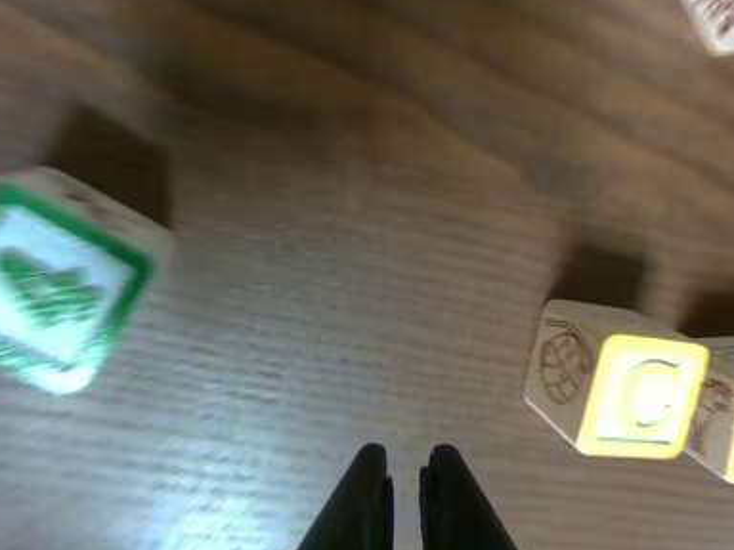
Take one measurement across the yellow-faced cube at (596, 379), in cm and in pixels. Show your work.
Actual span ≈ 4.1 cm
Endpoints: (529, 364), (695, 403)
Apparent span = √((695 − 529)² + (403 − 364)²) = 171 px
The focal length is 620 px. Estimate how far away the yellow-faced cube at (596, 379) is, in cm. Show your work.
Depth = focal length × actual span ÷ apparent span = 620 × 4.1 ÷ 171 = 14.9 cm
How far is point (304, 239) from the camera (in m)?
0.148
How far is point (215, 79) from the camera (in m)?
0.136
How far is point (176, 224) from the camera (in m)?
0.140
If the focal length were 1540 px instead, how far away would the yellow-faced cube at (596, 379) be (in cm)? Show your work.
Depth = focal length × actual span ÷ apparent span = 1540 × 4.1 ÷ 171 = 36.9 cm
